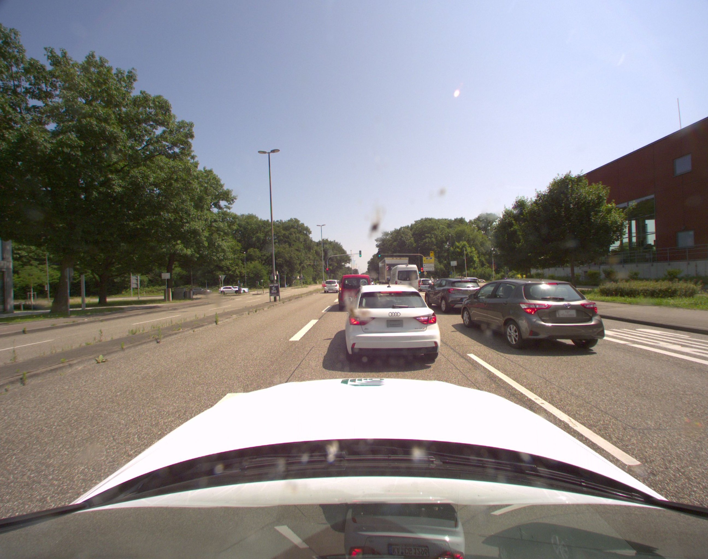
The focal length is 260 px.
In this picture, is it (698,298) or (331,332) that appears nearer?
(331,332)

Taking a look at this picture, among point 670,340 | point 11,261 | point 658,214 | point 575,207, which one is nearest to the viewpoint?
point 670,340

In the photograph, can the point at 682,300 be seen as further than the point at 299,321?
Yes

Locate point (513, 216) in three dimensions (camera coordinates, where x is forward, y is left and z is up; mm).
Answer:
(24167, -14063, 5578)

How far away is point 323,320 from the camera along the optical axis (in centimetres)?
999

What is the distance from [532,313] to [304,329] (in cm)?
601

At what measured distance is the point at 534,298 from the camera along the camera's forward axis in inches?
217

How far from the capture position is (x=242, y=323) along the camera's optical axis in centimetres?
959

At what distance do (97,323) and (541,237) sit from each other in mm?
27319

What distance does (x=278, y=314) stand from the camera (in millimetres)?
11913

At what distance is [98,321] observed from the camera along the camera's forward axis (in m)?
13.9

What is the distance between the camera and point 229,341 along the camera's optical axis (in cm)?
667

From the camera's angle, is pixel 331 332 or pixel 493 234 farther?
pixel 493 234

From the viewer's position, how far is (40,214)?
563 inches

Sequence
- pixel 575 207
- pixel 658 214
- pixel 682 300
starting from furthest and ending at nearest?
pixel 658 214, pixel 575 207, pixel 682 300

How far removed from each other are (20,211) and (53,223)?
1.26 meters

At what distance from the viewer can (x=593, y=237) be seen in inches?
656

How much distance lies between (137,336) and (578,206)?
75.6 feet

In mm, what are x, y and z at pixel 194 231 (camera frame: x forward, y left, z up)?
(20076, 12468, 3468)

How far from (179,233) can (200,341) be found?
2014cm

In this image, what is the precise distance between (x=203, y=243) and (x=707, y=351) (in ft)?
122

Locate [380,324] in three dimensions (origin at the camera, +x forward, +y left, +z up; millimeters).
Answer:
(4617, -368, -797)

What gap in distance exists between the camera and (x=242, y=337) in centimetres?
724
